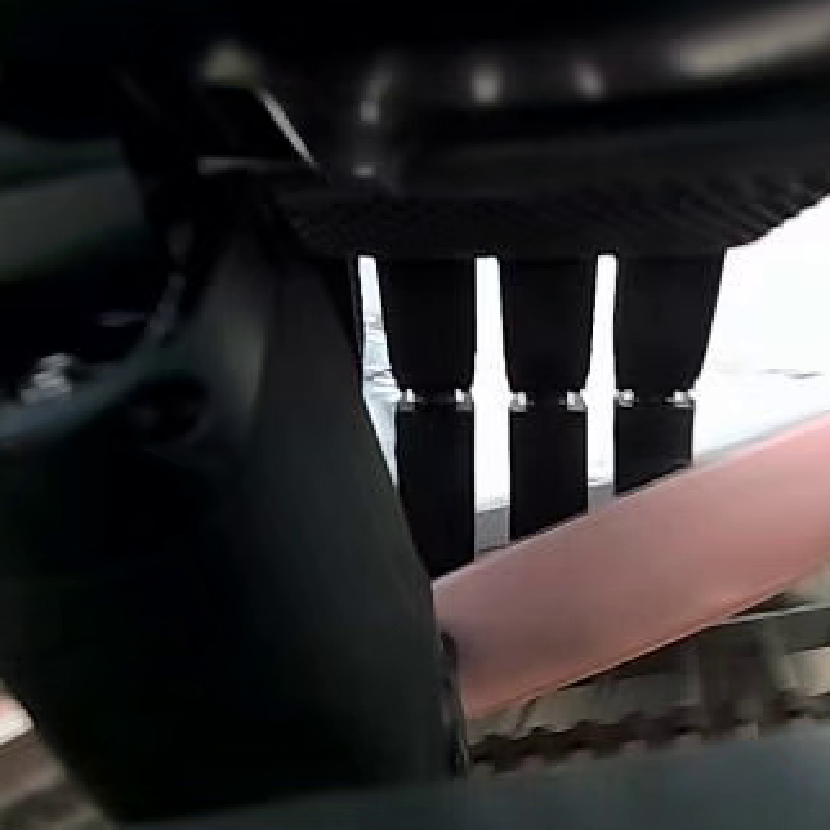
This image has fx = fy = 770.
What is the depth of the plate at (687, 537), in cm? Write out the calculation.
True size: about 2.4 cm
Edge pixels: (664, 480), (722, 621)
Apparent size = sqrt((722 - 664)^2 + (621 - 480)^2) = 152 px
Distance from the camera = focal length * true size / apparent size = 770 * 2.4 / 152 = 12.2 cm
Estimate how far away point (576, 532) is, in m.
0.119
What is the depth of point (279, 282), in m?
0.057
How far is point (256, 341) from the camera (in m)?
0.053
